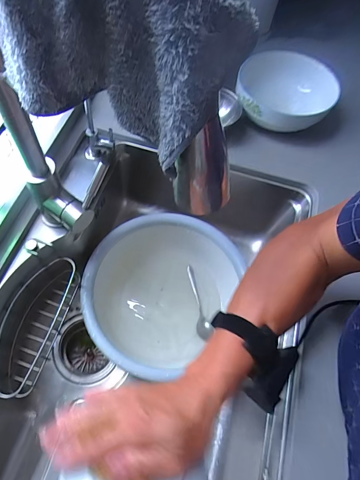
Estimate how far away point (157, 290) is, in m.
0.569
